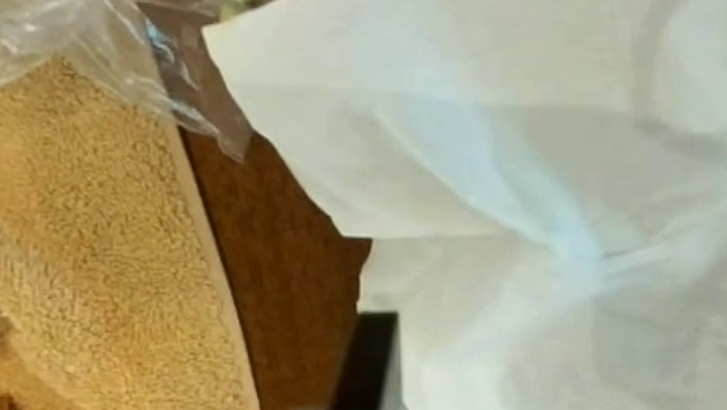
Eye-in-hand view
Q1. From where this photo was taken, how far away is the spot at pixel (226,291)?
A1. Roughly 13.6 inches.

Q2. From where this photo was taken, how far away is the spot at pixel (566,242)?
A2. Roughly 11.5 inches.

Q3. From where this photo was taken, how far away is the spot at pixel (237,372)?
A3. Roughly 14.2 inches.

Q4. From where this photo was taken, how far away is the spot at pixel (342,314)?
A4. Roughly 13.5 inches.

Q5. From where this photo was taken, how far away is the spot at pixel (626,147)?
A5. Roughly 10.8 inches.

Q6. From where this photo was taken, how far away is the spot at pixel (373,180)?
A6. Roughly 11.6 inches.

